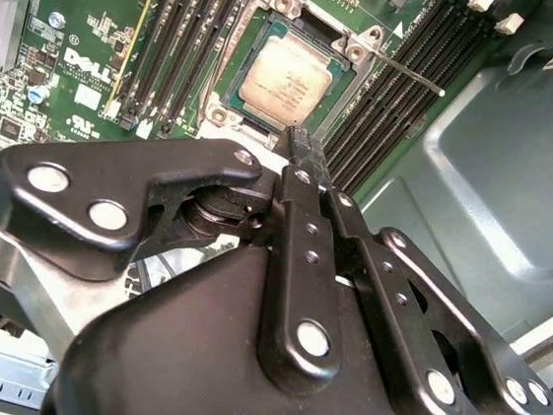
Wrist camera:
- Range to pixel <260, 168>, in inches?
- Around 4.7 inches
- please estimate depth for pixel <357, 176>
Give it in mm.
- Around 267 millimeters
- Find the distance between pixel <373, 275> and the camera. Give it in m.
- Around 0.094 meters
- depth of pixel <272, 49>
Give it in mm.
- Around 214 millimeters
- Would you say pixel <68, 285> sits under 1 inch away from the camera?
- No
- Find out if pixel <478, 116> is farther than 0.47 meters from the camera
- No
